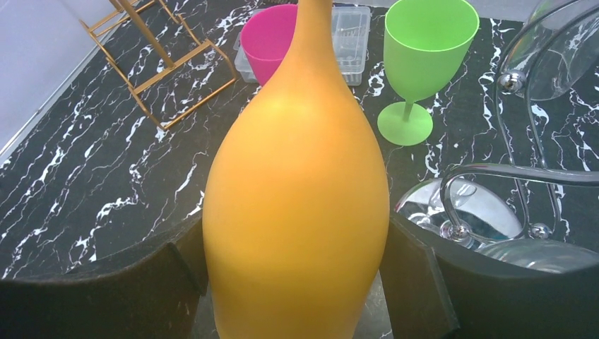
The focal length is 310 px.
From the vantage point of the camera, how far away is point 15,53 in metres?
0.58

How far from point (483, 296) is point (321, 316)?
5.5 cm

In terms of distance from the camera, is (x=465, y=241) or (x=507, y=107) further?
(x=507, y=107)

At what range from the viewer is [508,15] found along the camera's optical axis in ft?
1.60

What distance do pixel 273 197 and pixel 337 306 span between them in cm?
4.5

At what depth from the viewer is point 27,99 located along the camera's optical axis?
24.52 inches

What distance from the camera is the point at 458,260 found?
74 mm

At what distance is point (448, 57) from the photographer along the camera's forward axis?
0.28m

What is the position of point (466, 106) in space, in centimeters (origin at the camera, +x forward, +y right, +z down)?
(43.0, 23.5, -9.3)

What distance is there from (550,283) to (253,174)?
68 millimetres

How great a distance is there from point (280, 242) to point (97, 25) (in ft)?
2.71

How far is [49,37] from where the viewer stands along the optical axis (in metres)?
0.63

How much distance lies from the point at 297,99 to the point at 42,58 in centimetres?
78.8

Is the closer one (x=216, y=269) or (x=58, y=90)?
(x=216, y=269)

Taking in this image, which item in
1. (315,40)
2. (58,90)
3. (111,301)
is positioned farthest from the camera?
(58,90)

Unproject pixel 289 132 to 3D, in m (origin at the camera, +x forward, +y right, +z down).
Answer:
(0.087, -0.003, -0.011)

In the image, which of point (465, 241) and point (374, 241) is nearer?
point (374, 241)

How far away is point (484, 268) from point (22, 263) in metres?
0.57

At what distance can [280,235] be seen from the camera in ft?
0.29

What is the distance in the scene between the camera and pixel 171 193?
0.44 meters

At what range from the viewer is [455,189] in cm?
35.7

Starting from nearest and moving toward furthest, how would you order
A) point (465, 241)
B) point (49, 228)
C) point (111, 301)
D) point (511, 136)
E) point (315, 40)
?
point (111, 301) < point (315, 40) < point (465, 241) < point (511, 136) < point (49, 228)

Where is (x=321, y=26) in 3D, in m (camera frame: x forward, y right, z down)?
(0.085, 0.006, -0.040)
